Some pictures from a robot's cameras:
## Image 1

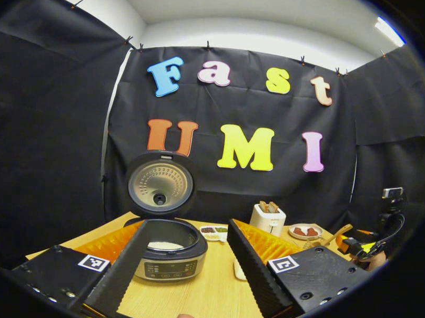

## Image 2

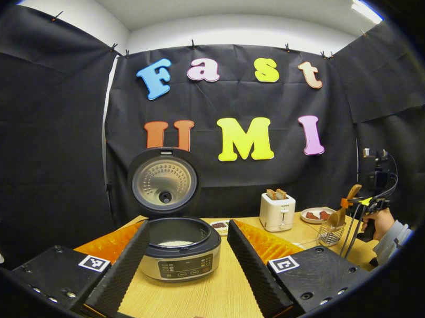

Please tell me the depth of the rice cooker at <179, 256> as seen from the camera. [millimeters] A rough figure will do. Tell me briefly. The depth of the rice cooker at <179, 256> is 283 mm.
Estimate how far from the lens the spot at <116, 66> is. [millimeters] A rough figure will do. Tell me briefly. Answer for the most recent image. The scene depth at the spot at <116, 66> is 908 mm.
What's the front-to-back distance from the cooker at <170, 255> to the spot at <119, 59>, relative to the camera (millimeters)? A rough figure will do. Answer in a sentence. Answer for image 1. The camera's distance to the spot at <119, 59> is greater than its distance to the cooker at <170, 255> by 553 mm.
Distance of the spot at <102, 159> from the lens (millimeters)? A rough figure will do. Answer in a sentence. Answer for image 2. The z-distance from the camera to the spot at <102, 159> is 891 mm.
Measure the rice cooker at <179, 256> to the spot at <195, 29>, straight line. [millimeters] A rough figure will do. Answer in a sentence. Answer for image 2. The distance from the rice cooker at <179, 256> to the spot at <195, 29> is 1696 mm.
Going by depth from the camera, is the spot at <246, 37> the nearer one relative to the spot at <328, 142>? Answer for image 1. No.
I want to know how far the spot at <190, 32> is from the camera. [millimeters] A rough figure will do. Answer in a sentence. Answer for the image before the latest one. In camera coordinates, the spot at <190, 32> has a depth of 1040 mm.
